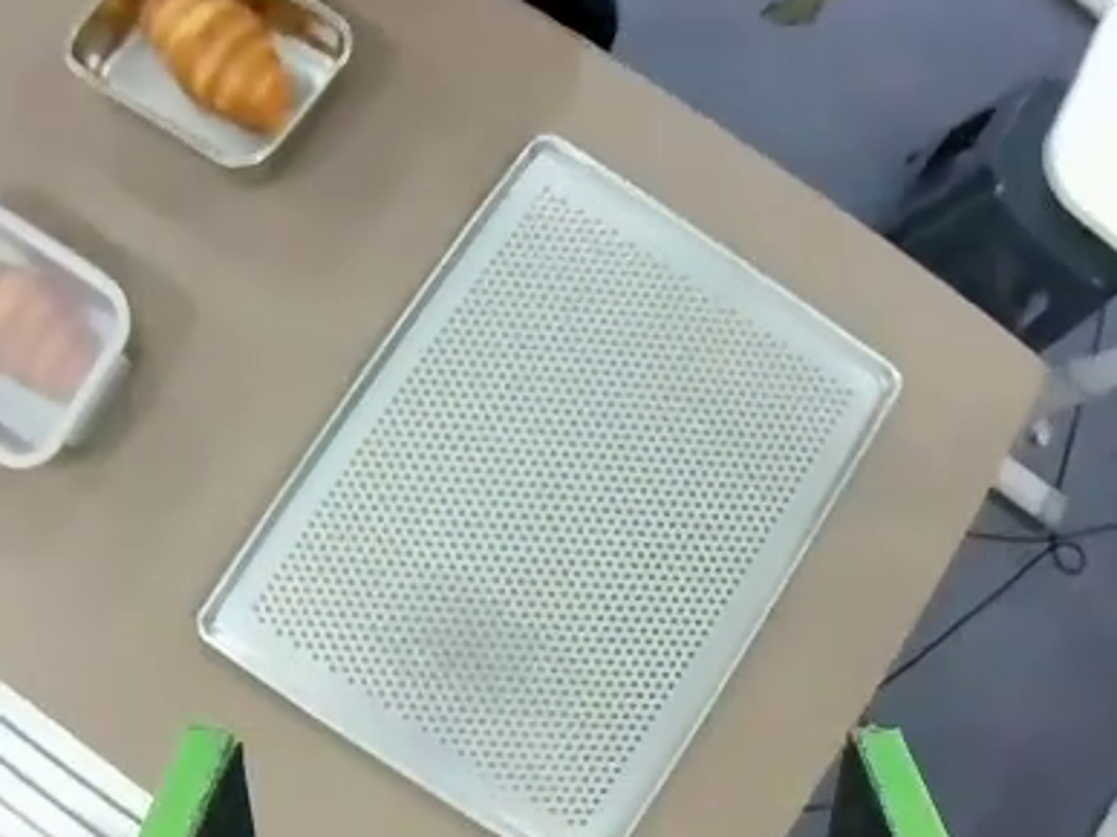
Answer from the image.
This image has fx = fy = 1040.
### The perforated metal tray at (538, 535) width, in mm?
308 mm

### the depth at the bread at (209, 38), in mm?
646 mm

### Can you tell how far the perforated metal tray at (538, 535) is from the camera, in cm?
67.1 cm

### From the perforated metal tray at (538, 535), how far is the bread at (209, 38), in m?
0.404 m

